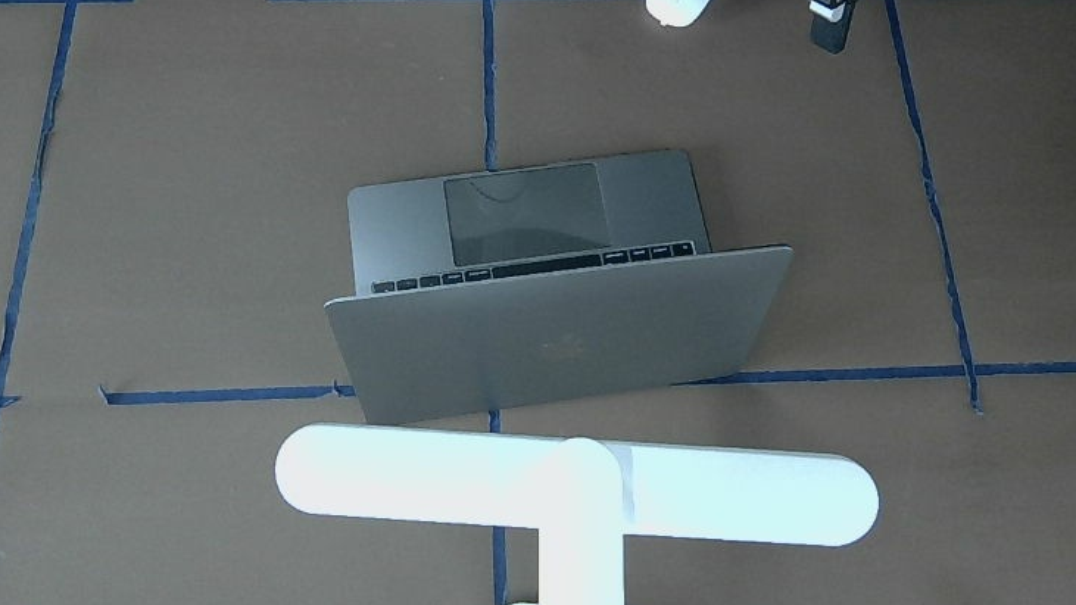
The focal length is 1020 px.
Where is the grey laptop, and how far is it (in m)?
(501, 292), 0.653 m
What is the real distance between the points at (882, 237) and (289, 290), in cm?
52.3
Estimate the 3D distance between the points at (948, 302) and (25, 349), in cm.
78.0
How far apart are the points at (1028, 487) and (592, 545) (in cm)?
52.5
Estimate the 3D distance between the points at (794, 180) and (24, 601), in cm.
71.4
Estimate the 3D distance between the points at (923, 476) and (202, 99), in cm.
70.9
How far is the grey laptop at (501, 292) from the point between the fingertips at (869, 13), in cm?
29.1
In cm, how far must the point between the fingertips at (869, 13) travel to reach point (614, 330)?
26.9
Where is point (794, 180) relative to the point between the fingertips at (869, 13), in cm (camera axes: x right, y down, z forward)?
1.9, 8.0, 29.0
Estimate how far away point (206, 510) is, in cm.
78.5
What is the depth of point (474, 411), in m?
0.820
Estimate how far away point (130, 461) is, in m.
0.800
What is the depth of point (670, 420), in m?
0.831
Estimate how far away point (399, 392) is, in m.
0.757
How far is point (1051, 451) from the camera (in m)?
0.836
